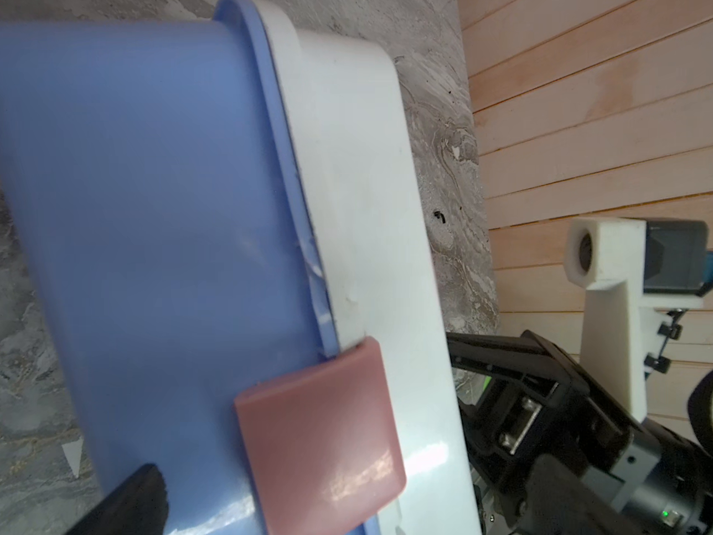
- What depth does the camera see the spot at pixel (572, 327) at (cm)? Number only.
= 60.4
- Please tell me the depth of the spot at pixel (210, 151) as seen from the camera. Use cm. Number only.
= 10.3
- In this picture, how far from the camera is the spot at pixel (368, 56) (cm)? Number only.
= 13.2
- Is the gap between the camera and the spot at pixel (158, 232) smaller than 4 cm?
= No.
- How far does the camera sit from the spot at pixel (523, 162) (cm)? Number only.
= 60.5
